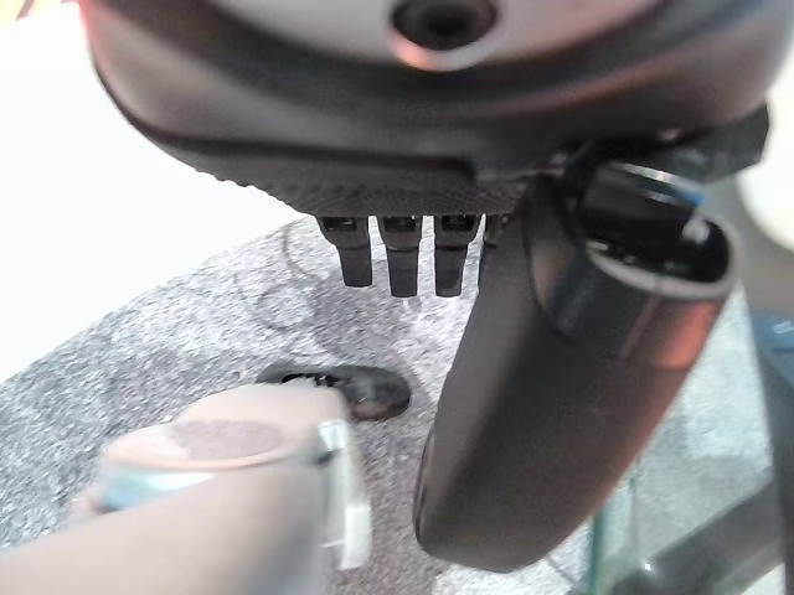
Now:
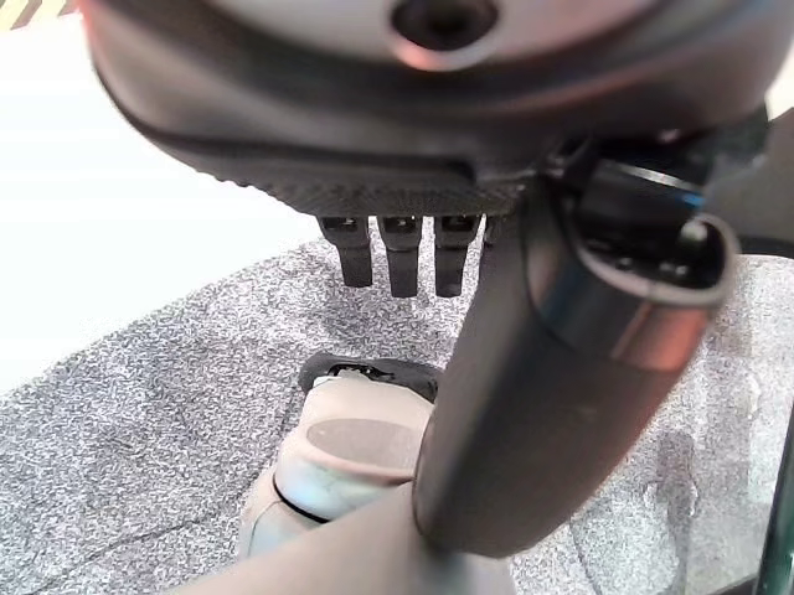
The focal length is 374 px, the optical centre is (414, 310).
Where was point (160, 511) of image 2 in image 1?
hidden
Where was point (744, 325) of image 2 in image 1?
hidden
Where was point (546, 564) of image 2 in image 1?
hidden
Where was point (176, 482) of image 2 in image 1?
hidden
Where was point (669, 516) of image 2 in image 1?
hidden
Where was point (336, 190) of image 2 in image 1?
on the gripper
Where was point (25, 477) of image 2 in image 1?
out of view
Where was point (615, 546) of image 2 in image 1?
hidden
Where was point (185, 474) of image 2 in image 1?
hidden
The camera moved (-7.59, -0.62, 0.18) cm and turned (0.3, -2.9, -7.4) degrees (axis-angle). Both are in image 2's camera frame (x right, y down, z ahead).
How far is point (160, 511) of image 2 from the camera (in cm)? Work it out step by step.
Match in image 1: hidden, so can't triangulate
Estimated depth ≈ 41.2 cm
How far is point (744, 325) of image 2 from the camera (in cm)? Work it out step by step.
Match in image 1: hidden, so can't triangulate
Estimated depth ≈ 57.1 cm
